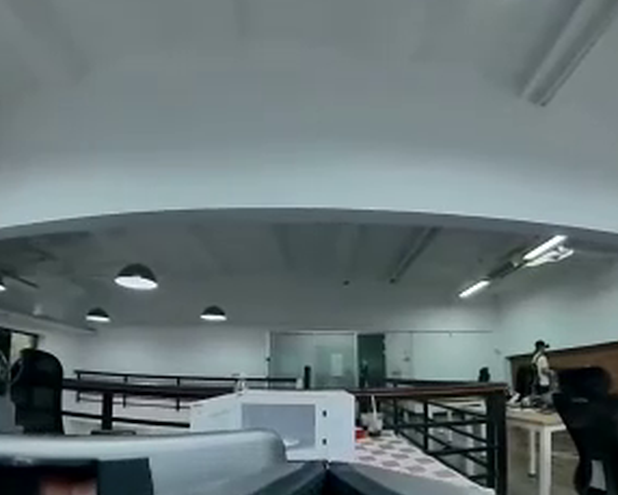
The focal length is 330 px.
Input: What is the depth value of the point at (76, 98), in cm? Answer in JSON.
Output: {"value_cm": 272}
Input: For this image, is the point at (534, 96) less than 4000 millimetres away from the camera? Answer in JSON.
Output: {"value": true}
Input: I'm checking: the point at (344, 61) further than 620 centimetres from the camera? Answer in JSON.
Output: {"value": false}
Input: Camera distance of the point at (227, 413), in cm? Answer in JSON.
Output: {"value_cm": 98}
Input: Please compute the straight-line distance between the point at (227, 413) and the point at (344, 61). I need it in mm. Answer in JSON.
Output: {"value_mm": 2797}
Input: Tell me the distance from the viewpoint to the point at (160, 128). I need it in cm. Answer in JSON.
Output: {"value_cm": 253}
